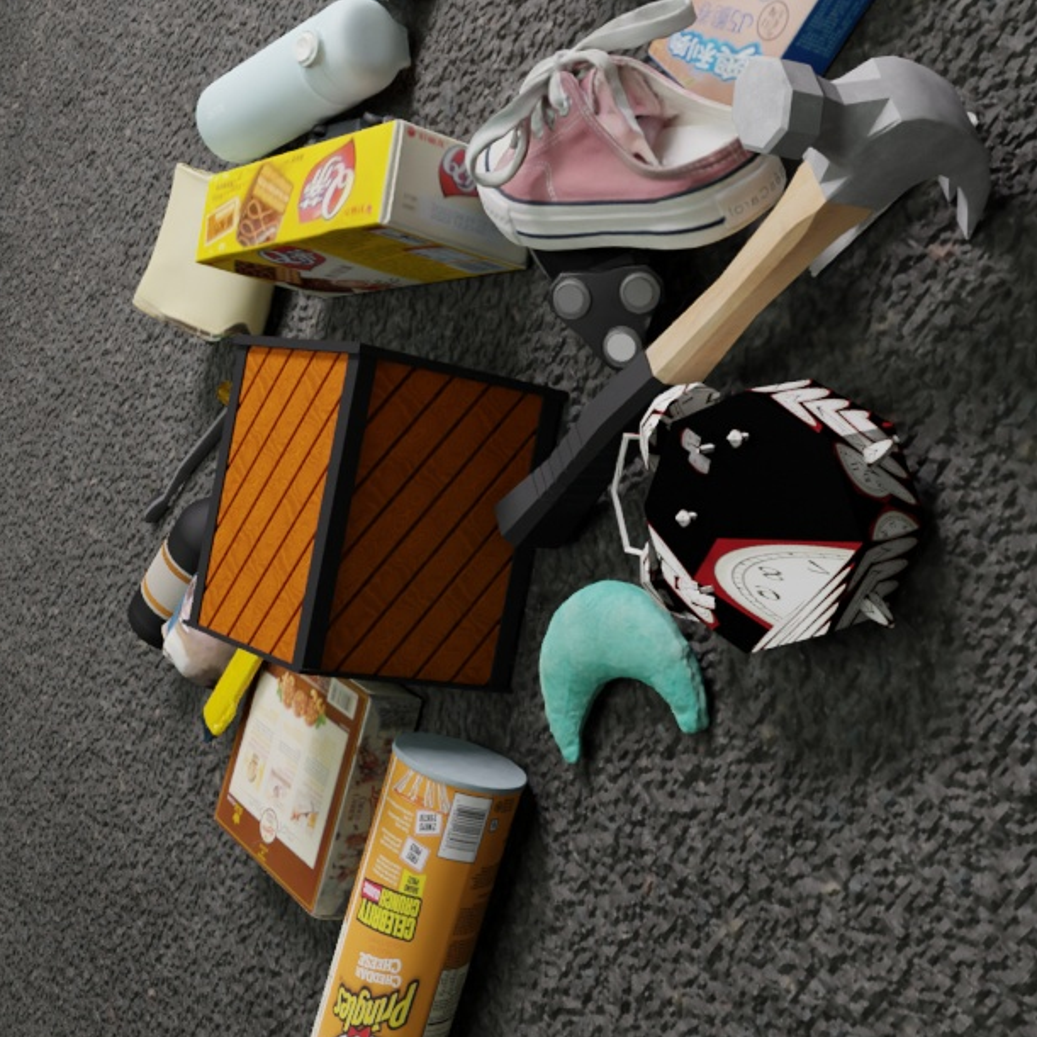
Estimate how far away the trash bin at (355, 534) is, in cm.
88.7
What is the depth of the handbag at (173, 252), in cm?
116.5
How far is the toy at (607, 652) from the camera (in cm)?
78.4
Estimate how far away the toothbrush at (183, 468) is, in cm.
122.6
